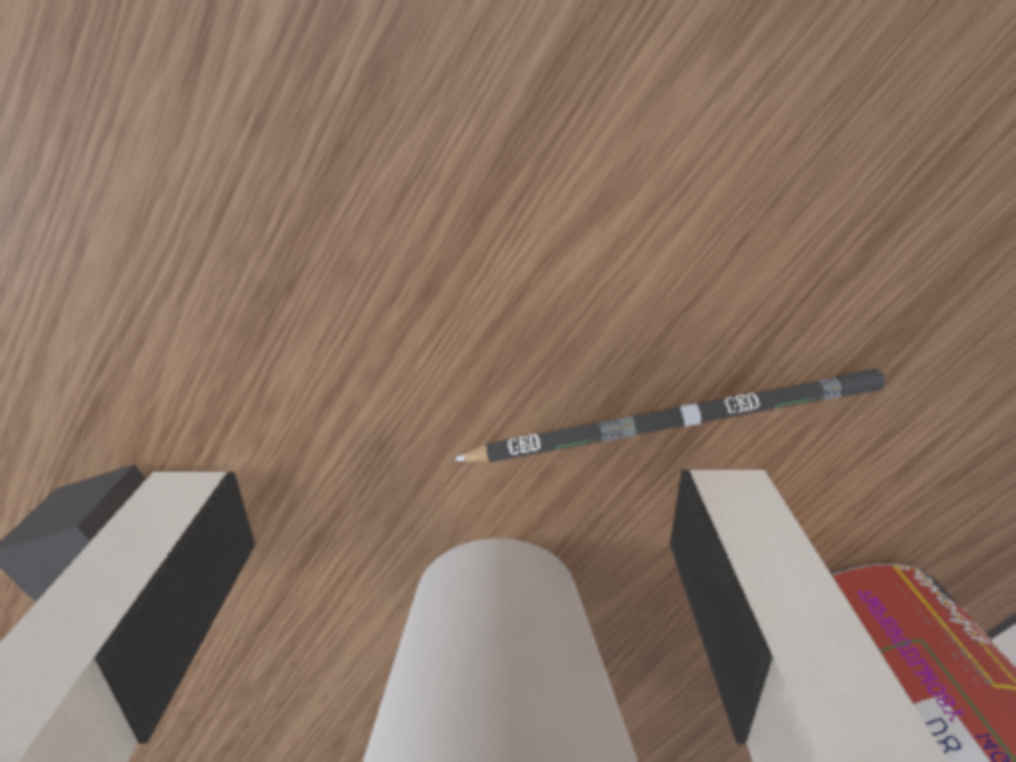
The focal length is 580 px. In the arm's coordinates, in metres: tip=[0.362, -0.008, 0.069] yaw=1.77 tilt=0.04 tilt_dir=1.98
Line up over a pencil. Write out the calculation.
Pencil: pixel (681, 415)
Going straight down, the gripper lands at: (469, 350)
Error right in the image ~ 0.068 m
Error up in the image ~ -0.022 m
Image right, in the arm's axes = (cos(yaw), sin(yaw)) = (cos(1.77), sin(1.77)) = (-0.198, 0.980)
Image up, in the arm's axes = (-sin(yaw), cos(yaw)) = (-0.980, -0.198)
Move = error right * image right + error up * image up = 0.068 * (-0.198, 0.980) + (-0.022) * (-0.980, -0.198) = (0.008, 0.071) m
Target = tip + move = (0.362, -0.008) + (0.008, 0.071) = (0.370, 0.063) m
Distance to move = sqrt(0.008**2 + 0.071**2) = 0.071 m
Lined up before the move (within 0.02 m)? 0.071 >= 0.02, so no
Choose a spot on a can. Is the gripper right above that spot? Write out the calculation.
Can: pixel (937, 659)
Going straight down, the gripper lands at: (469, 350)
Error right in the image ~ 0.149 m
Error up in the image ~ -0.093 m
Image right, in the arm's axes = (cos(yaw), sin(yaw)) = (cos(1.77), sin(1.77)) = (-0.198, 0.980)
Image up, in the arm's axes = (-sin(yaw), cos(yaw)) = (-0.980, -0.198)
Move = error right * image right + error up * image up = 0.149 * (-0.198, 0.980) + (-0.093) * (-0.980, -0.198) = (0.062, 0.164) m
Target = tip + move = (0.362, -0.008) + (0.062, 0.164) = (0.424, 0.156) m
Distance to move = sqrt(0.062**2 + 0.164**2) = 0.175 m
Lined up (within 0.02 m)? 0.175 >= 0.02, so no
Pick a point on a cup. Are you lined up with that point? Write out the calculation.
Cup: pixel (499, 667)
Going straight down, the gripper lands at: (469, 350)
Error right in the image ~ 0.007 m
Error up in the image ~ -0.071 m
Image right, in the arm's axes = (cos(yaw), sin(yaw)) = (cos(1.77), sin(1.77)) = (-0.198, 0.980)
Image up, in the arm's axes = (-sin(yaw), cos(yaw)) = (-0.980, -0.198)
Move = error right * image right + error up * image up = 0.007 * (-0.198, 0.980) + (-0.071) * (-0.980, -0.198) = (0.068, 0.021) m
Target = tip + move = (0.362, -0.008) + (0.068, 0.021) = (0.430, 0.013) m
Distance to move = sqrt(0.068**2 + 0.021**2) = 0.071 m
Lined up (within 0.02 m)? 0.071 >= 0.02, so no
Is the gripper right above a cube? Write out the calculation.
Cube: pixel (64, 528)
Going straight down, the gripper lands at: (469, 350)
Error right in the image ~ -0.121 m
Error up in the image ~ -0.042 m
Image right, in the arm's axes = (cos(yaw), sin(yaw)) = (cos(1.77), sin(1.77)) = (-0.198, 0.980)
Image up, in the arm's axes = (-sin(yaw), cos(yaw)) = (-0.980, -0.198)
Move = error right * image right + error up * image up = -0.121 * (-0.198, 0.980) + (-0.042) * (-0.980, -0.198) = (0.065, -0.110) m
Target = tip + move = (0.362, -0.008) + (0.065, -0.110) = (0.427, -0.118) m
Distance to move = sqrt(0.065**2 + (-0.110)**2) = 0.128 m
Lined up (within 0.02 m)? 0.128 >= 0.02, so no
